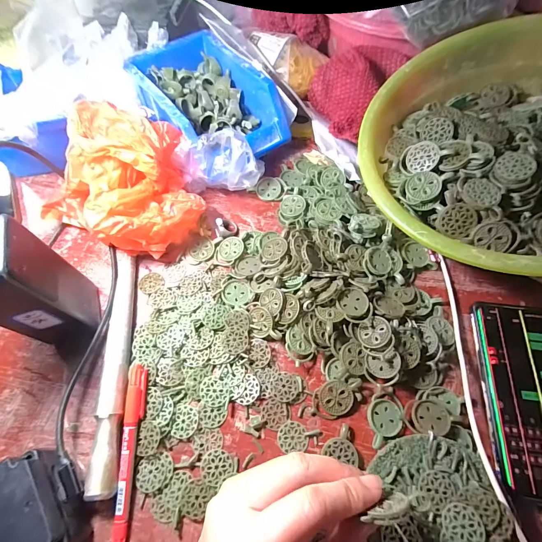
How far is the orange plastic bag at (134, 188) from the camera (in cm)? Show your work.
Edge pixels: (66, 160), (206, 207)
Actual span ≈ 15.7 cm
Span in the image = √((206 - 66)² + (207 - 160)²) = 148 px
Focal length ≈ 310 px
Distance = focal length × actual span / span in the image = 310 × 15.7 / 148 = 32.9 cm
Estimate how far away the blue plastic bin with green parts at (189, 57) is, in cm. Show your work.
Edge pixels: (144, 51), (274, 150)
Actual span ≈ 20.0 cm
Span in the image = √((274 - 144)² + (150 - 51)²) = 163 px
Distance = focal length × actual span / span in the image = 310 × 20.0 / 163 = 38.0 cm
